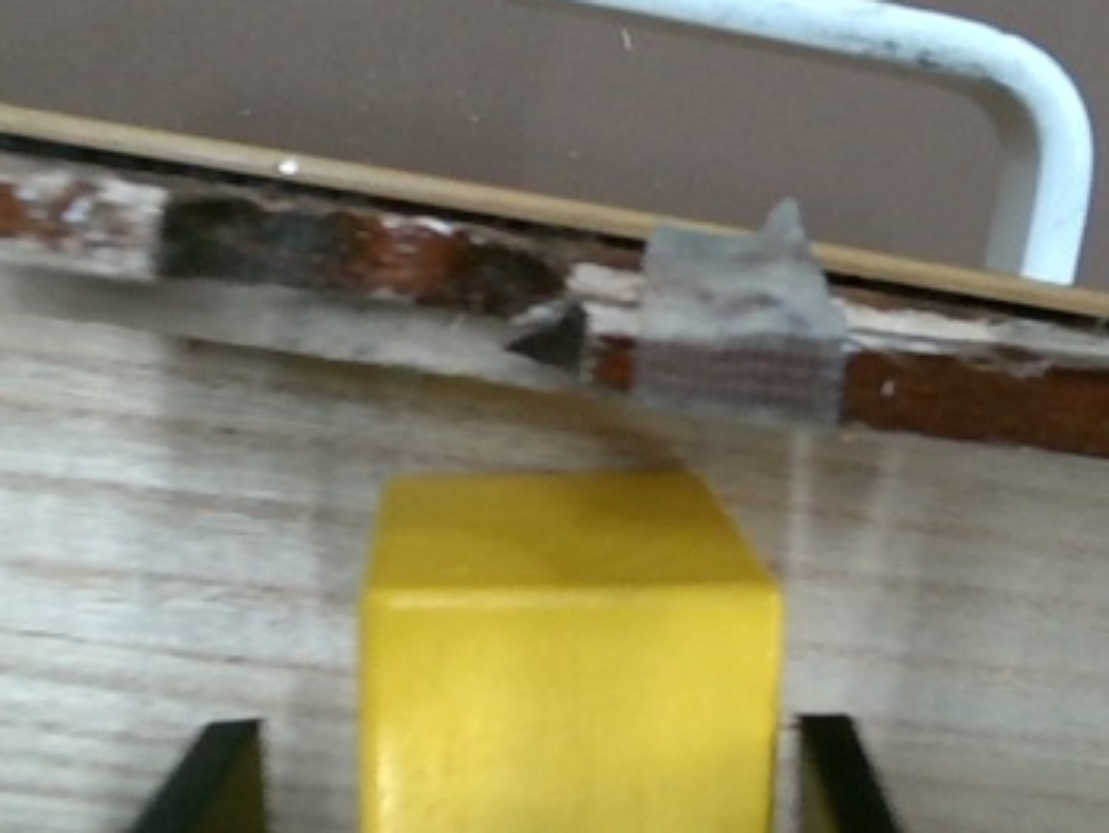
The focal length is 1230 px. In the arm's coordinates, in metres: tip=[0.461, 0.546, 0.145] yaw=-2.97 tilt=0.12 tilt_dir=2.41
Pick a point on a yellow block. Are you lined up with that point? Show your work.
Yellow block: at (568, 723)
Going straight down, the gripper lands at: (531, 764)
Error right in the image ~ 0.005 m
Error up in the image ~ 0.021 m
Image right, in the arm's axes = (cos(yaw), sin(yaw)) = (cos(-2.97), sin(-2.97)) = (-0.985, -0.171)
Image up, in the arm's axes = (-sin(yaw), cos(yaw)) = (0.171, -0.985)
Move = error right * image right + error up * image up = 0.005 * (-0.985, -0.171) + 0.021 * (0.171, -0.985) = (-0.001, -0.022) m
Target = tip + move = (0.461, 0.546) + (-0.001, -0.022) = (0.460, 0.524) m
Distance to move = sqrt((-0.001)**2 + (-0.022)**2) = 0.022 m
Lined up (within 0.02 m)? 0.022 >= 0.02, so no
